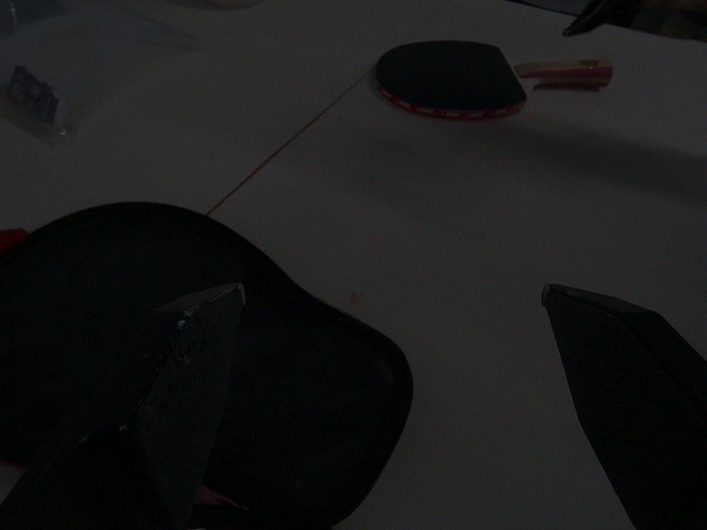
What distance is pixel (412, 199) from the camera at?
13.6 in

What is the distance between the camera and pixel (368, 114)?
16.9 in

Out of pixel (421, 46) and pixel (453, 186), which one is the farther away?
pixel (421, 46)

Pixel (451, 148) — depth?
15.5 in

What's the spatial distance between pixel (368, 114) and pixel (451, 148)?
3.6 in

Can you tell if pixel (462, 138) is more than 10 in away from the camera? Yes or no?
yes

